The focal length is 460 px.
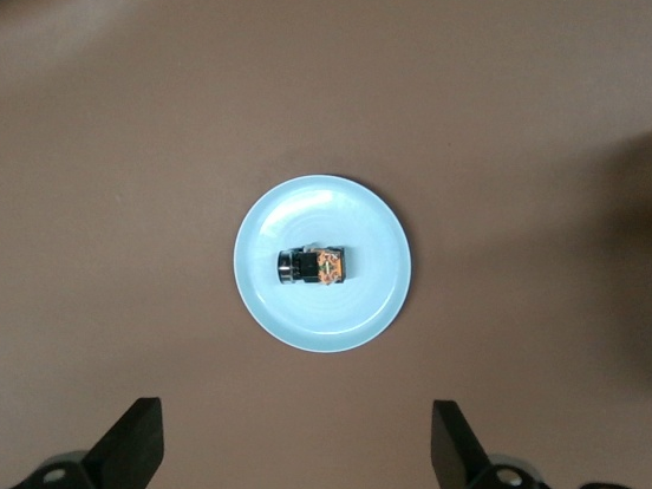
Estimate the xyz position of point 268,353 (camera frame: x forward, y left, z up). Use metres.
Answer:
(0.517, 0.065, -0.124)

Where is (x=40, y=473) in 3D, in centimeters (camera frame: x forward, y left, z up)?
(10.4, 6.6, -5.3)

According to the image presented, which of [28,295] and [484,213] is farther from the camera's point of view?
[28,295]

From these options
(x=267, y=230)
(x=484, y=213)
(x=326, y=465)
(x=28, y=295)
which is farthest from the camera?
(x=28, y=295)

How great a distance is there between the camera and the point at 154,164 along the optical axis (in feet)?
1.673

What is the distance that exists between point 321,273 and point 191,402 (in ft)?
0.787

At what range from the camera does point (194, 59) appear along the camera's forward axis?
1.592 ft

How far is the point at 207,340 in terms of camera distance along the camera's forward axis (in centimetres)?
52.9

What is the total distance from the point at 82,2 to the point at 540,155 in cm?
50.8

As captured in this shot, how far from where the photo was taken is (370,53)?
0.452m

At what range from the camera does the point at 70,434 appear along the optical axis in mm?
584

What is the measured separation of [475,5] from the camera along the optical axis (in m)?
0.429

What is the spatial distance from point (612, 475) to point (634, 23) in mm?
441

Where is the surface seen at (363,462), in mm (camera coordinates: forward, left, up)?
(514, -42, -248)

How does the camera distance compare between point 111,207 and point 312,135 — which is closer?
point 312,135

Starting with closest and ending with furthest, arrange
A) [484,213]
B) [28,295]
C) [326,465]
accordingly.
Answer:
[484,213]
[326,465]
[28,295]

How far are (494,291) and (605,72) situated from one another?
0.226 meters

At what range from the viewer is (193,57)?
0.485m

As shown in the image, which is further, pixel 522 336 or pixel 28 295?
pixel 28 295

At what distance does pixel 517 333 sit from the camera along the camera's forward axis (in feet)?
1.521

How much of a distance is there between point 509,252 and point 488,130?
121 mm

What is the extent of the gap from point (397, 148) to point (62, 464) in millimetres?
406

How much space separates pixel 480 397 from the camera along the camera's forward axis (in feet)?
1.575
